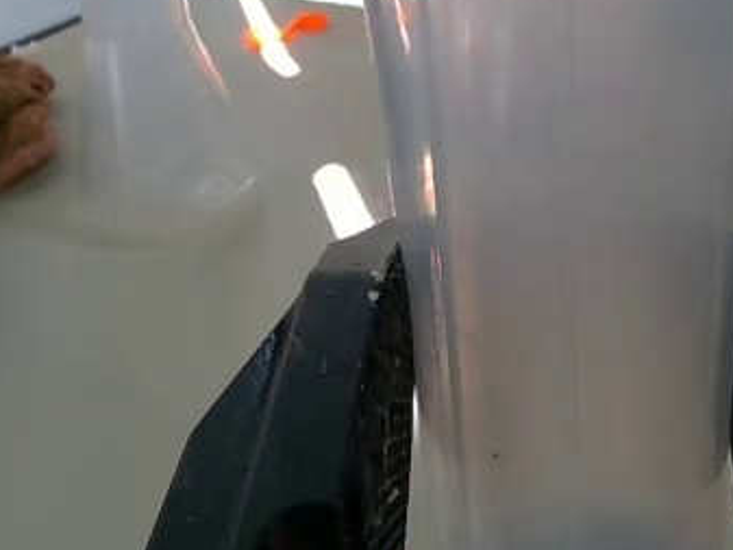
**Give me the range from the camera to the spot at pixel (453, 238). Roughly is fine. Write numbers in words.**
eighty-two millimetres

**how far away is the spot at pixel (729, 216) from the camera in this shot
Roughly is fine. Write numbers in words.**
seventy-six millimetres

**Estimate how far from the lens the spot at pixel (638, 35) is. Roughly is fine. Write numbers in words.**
sixty-eight millimetres

